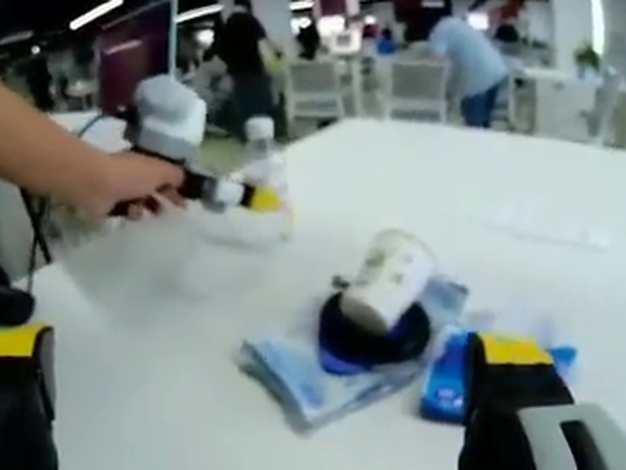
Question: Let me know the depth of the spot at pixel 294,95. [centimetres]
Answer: 296.7 cm.

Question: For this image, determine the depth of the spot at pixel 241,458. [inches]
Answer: 9.3 in.

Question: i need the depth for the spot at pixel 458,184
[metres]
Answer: 0.652 m.

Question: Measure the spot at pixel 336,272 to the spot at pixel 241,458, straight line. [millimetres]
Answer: 260 mm.

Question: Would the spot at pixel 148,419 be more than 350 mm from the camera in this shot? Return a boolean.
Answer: False

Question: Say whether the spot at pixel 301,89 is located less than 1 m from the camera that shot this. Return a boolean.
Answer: False

